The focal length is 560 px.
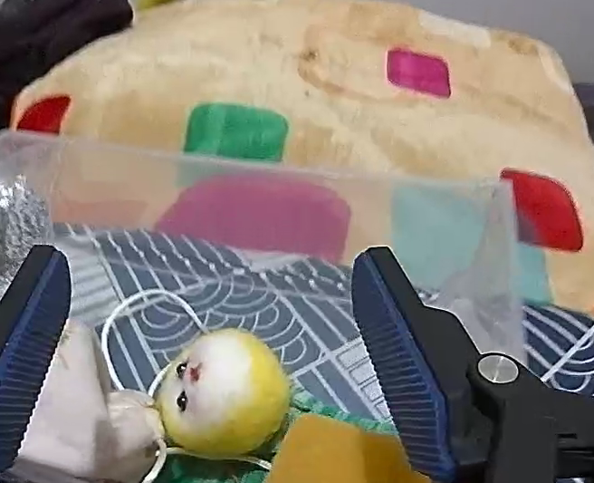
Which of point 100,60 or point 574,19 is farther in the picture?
point 574,19

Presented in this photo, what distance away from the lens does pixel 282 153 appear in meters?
0.524

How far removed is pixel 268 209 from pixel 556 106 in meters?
0.584

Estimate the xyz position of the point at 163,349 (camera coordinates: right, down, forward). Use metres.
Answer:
(-0.062, 0.053, 0.263)

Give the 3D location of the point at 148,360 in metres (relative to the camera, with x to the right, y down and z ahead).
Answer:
(-0.068, 0.059, 0.259)

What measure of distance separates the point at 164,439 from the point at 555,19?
163.5 centimetres

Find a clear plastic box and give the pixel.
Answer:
[480, 236]

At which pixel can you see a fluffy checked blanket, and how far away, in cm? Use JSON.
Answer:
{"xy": [313, 64], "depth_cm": 66.5}

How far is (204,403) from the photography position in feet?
0.590

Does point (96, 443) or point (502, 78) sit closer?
point (96, 443)

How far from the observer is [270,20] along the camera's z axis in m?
0.713

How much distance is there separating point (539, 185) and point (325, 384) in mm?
406

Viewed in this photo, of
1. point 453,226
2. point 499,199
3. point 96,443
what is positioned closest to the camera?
point 96,443

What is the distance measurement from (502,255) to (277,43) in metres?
0.535

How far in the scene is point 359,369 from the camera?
25.8 centimetres

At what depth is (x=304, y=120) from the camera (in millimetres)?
562

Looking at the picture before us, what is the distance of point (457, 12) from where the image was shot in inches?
56.85

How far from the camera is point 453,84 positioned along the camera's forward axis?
68.6 centimetres

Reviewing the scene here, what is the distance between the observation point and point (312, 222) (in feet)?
0.878
